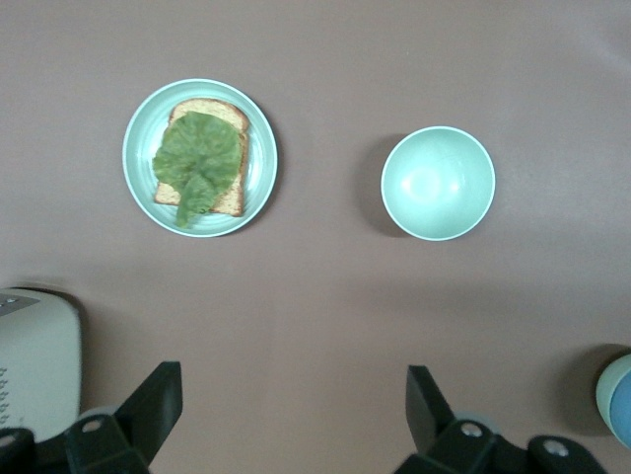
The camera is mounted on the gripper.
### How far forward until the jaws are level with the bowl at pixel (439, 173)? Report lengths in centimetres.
34.3 cm more.

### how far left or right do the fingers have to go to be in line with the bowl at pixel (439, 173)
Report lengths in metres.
Estimate: 0.166 m right.

